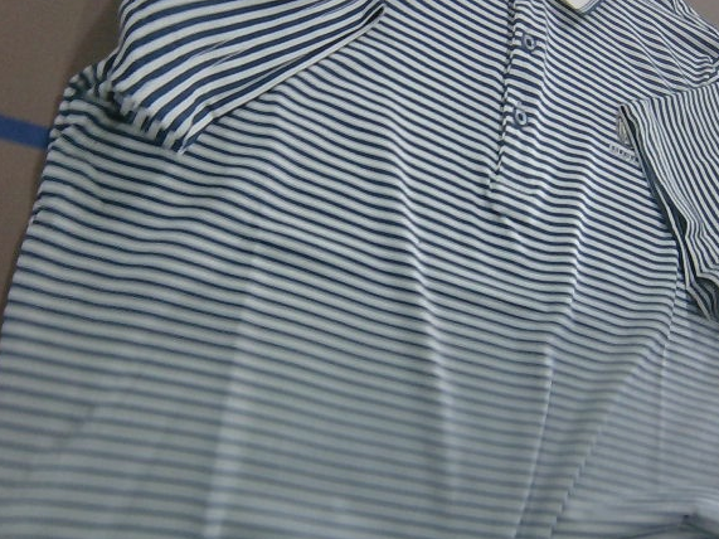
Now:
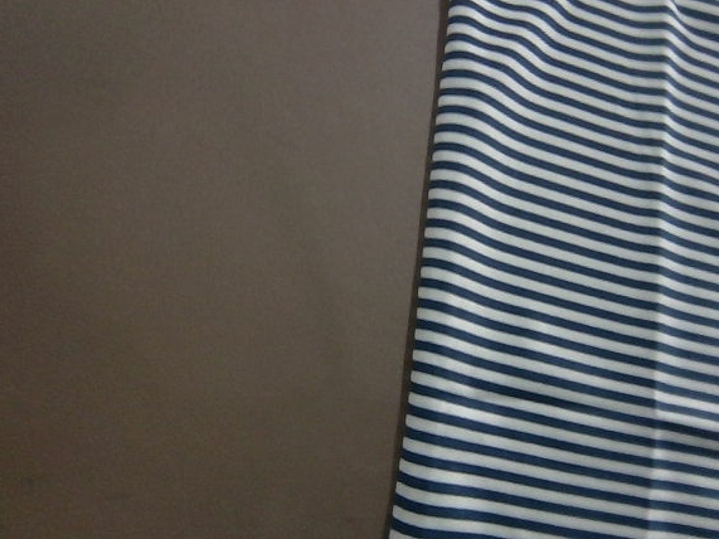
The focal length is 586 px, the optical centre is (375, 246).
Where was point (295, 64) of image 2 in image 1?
out of view
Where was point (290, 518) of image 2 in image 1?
out of view
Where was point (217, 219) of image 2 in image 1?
out of view
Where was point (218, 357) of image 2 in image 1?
out of view
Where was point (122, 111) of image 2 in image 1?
out of view
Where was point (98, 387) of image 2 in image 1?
out of view
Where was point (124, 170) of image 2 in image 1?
out of view
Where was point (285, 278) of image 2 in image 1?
out of view
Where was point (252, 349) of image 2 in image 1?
out of view
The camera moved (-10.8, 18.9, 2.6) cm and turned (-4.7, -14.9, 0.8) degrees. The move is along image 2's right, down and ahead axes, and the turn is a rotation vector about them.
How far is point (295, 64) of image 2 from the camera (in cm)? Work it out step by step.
In image 1: out of view, so can't triangulate
Estimated depth ~ 18.2 cm
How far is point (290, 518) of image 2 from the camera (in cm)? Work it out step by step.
In image 1: out of view, so can't triangulate
Estimated depth ~ 16.1 cm
